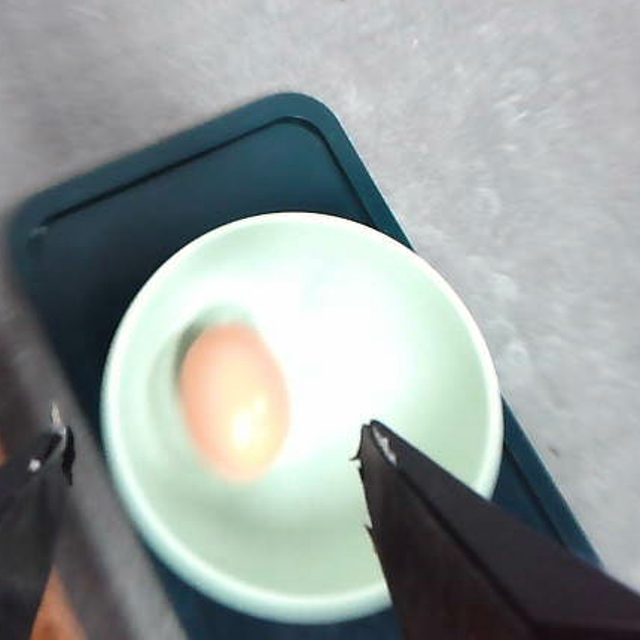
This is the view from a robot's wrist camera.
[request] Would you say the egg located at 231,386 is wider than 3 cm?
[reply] Yes
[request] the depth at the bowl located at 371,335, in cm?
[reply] About 28.2 cm
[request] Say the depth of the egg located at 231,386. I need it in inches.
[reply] About 11.1 in
